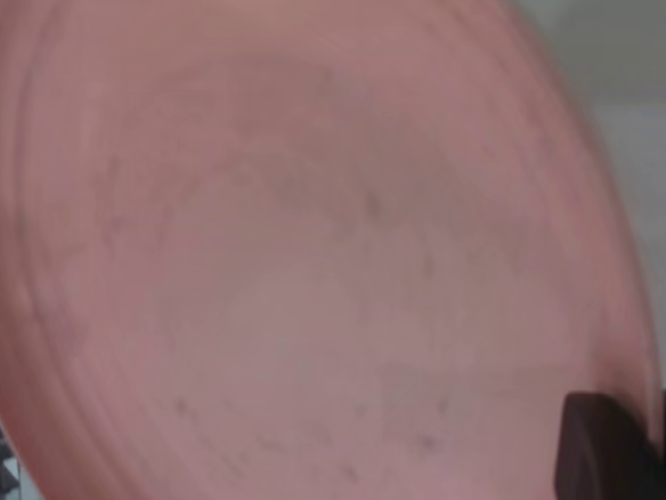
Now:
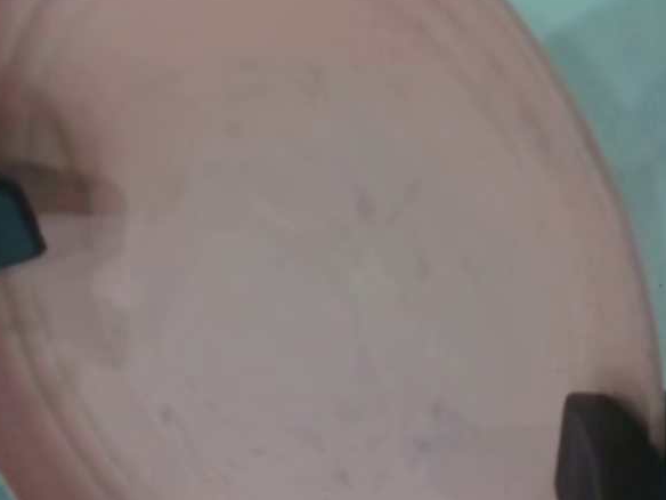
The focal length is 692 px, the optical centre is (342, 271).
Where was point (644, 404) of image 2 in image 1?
on the gripper
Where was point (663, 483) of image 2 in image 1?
on the gripper
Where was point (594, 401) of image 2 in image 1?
on the gripper
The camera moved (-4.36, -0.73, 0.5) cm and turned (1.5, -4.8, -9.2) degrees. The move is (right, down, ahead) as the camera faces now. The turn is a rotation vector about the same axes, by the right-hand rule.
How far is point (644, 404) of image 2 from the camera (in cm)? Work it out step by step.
In image 1: it moves with the camera, so can't triangulate
Depth ≈ 12.7 cm
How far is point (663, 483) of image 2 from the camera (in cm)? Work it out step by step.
In image 1: it moves with the camera, so can't triangulate
Depth ≈ 9.6 cm
